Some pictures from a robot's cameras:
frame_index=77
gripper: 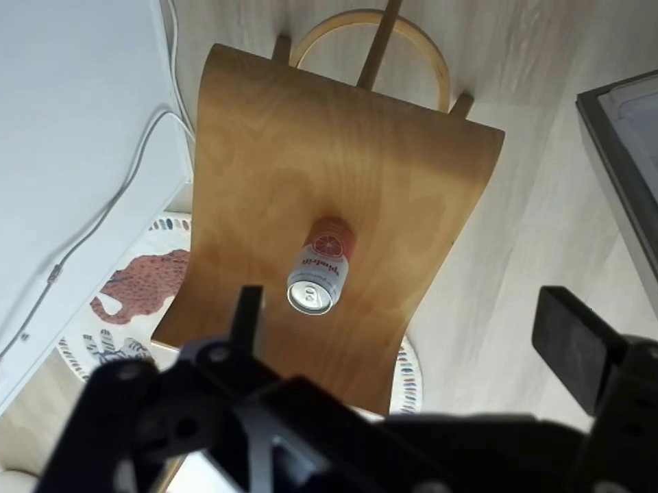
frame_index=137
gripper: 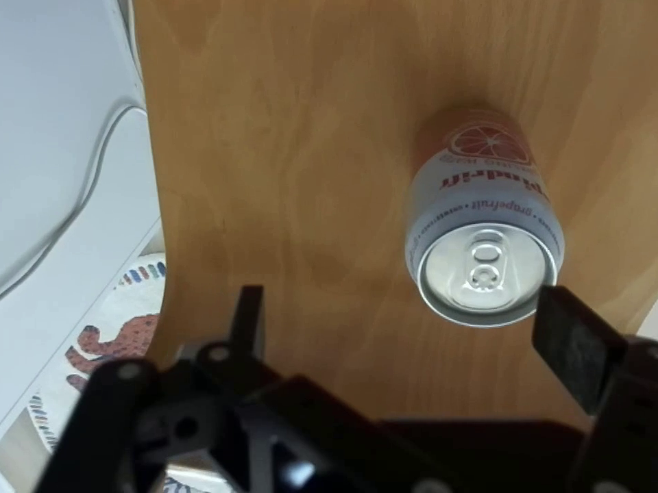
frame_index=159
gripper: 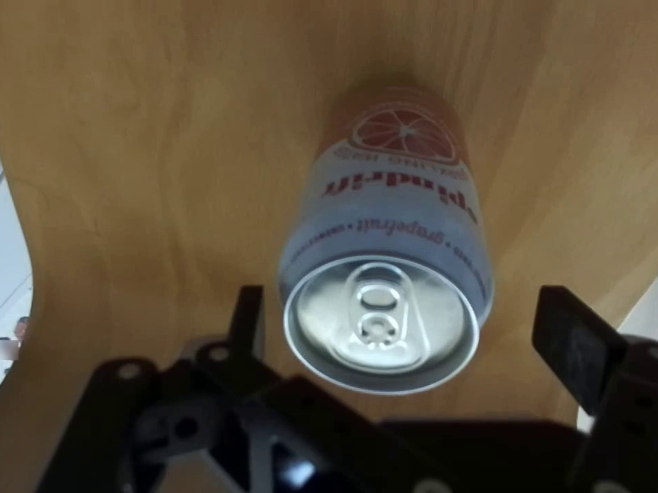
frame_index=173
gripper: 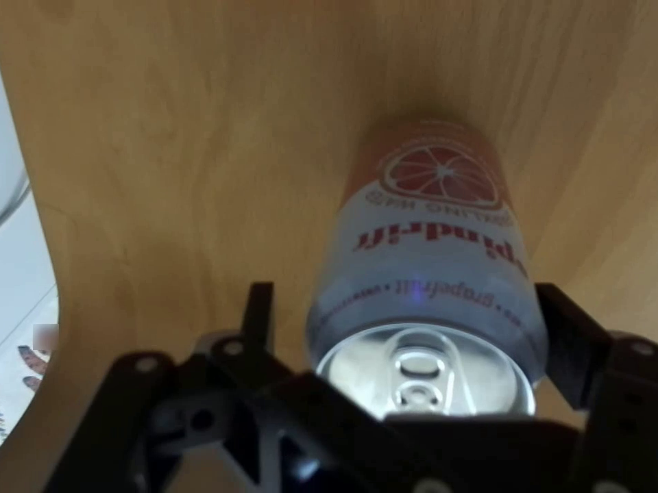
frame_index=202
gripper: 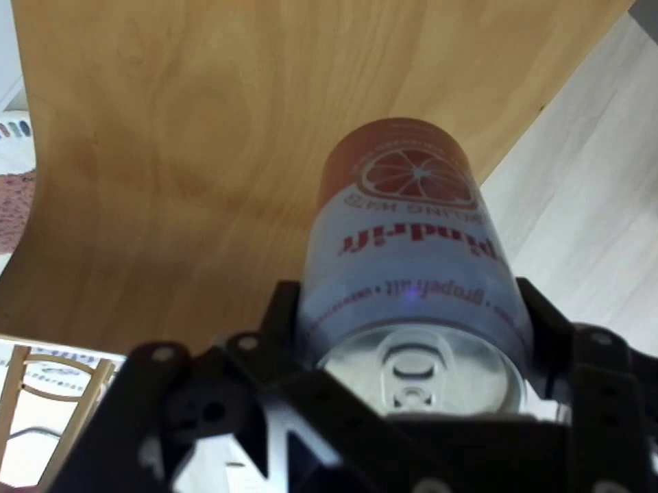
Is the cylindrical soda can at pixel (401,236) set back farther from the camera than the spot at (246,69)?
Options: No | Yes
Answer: No
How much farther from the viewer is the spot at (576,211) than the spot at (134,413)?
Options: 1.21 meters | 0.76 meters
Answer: 1.21 meters
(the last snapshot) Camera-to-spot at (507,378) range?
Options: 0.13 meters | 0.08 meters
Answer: 0.13 meters
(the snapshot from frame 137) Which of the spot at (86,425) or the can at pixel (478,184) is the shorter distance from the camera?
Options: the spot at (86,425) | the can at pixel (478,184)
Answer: the spot at (86,425)
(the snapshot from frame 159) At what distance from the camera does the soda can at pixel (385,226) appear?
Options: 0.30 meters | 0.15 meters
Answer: 0.15 meters
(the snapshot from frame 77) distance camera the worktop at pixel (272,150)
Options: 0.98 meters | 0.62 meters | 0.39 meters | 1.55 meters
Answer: 0.62 meters
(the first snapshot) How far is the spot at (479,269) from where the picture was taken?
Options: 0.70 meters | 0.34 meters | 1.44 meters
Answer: 1.44 meters
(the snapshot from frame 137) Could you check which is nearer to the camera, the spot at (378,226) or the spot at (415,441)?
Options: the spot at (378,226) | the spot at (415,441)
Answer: the spot at (415,441)
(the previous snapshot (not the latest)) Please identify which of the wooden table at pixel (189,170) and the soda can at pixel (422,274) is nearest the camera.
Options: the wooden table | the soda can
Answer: the soda can
